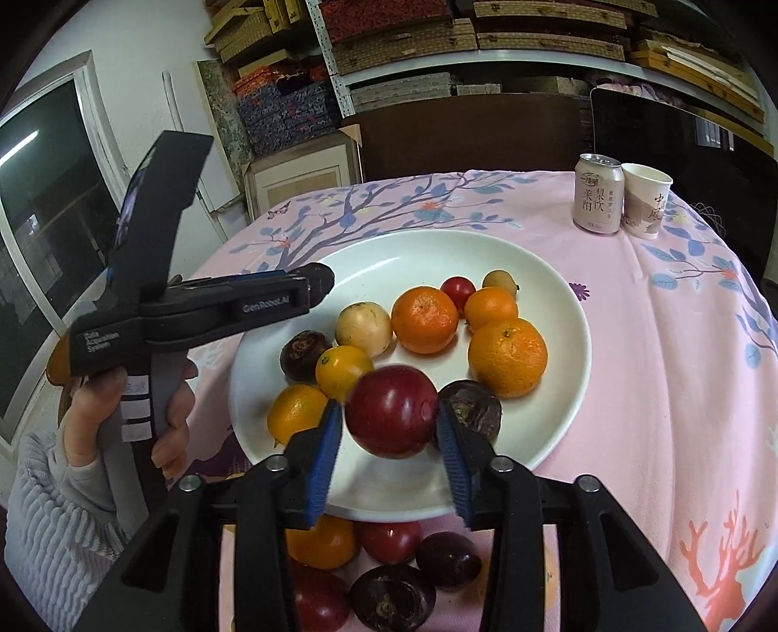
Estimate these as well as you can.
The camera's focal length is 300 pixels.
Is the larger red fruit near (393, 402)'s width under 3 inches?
Yes.
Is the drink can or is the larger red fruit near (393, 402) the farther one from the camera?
For the drink can versus the larger red fruit near (393, 402), the deeper object is the drink can.
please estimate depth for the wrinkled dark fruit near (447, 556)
The estimated depth of the wrinkled dark fruit near (447, 556) from the camera is 4.0 inches.
